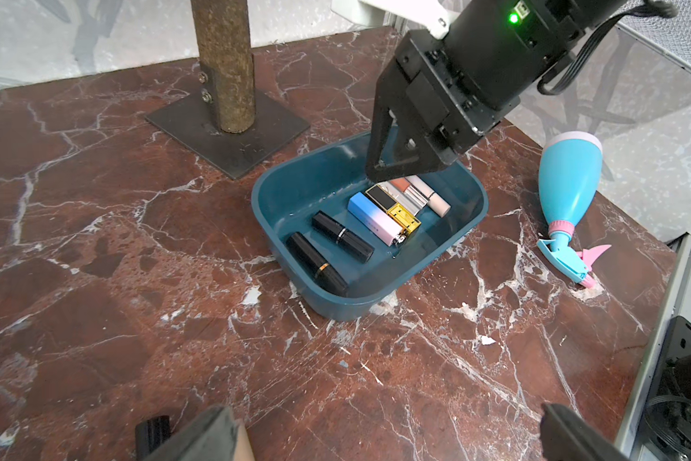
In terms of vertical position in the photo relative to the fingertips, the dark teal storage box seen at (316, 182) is further up.
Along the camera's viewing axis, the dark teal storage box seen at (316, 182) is 37 cm out.
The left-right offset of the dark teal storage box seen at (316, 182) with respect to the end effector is 8 cm left.
